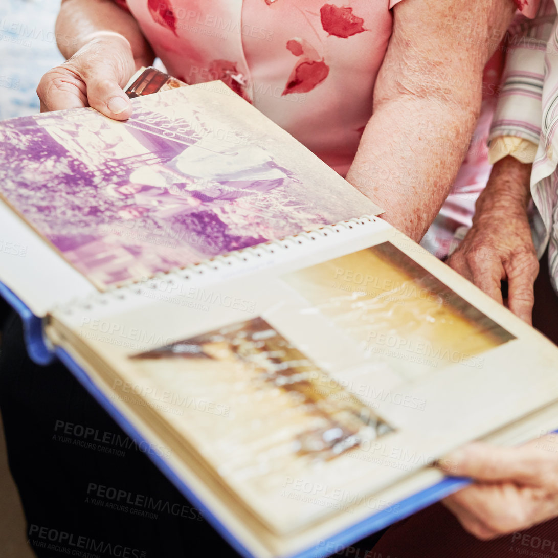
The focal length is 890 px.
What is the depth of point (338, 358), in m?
0.526
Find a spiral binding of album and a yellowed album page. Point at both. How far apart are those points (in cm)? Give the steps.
Spiral binding of album: at (223, 263), depth ≈ 57.2 cm
Yellowed album page: at (325, 369), depth ≈ 51.8 cm
Difference in the image plane ≈ 9.4 cm
Depth difference = 57.2 - 51.8 = 5.4 cm
Distance = √(difference in the image plane² + depth difference²) = √(9.4² + 5.4²) = 10.8 cm
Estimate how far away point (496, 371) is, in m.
0.535
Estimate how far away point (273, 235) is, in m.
0.607
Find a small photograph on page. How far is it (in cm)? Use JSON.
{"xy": [258, 395], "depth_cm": 49.8}
